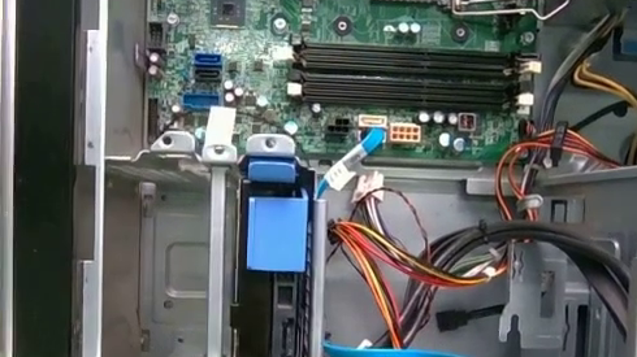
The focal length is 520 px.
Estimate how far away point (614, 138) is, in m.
0.342
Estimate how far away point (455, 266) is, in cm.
31.8
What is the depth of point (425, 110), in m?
0.322
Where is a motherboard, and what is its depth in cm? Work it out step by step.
Pixel: (312, 25)
Edge pixels: (147, 39), (534, 39)
Size in pixels = 534 − 147 = 387 px
True size ≈ 24.3 cm
Distance = focal length × true size ÷ size in pixels = 520 × 24.3 ÷ 387 = 32.7 cm
